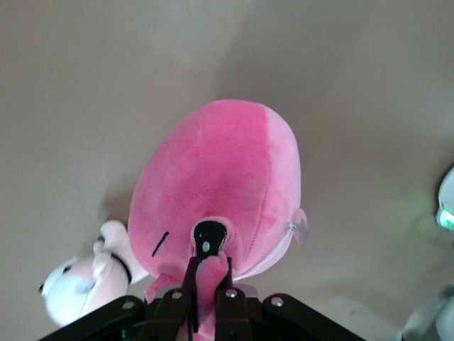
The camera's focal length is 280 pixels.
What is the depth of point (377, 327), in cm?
71.2
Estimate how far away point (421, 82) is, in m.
0.431
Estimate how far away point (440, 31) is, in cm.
40.0
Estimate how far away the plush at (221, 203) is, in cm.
19.8
